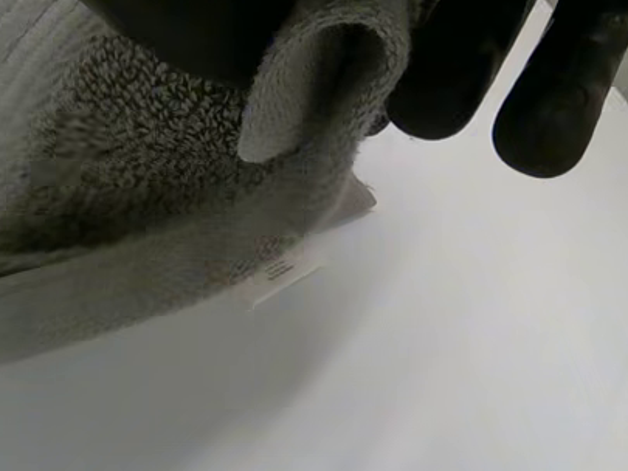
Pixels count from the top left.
[INFO] the spot at [286, 406] depth from viewpoint: 9 in
[INFO] closer to camera (the spot at [627, 276] vs the spot at [358, 285]): the spot at [358, 285]
[INFO] distance from camera to the spot at [403, 228]: 12 in
[INFO] estimated depth of the spot at [337, 253]: 11 in
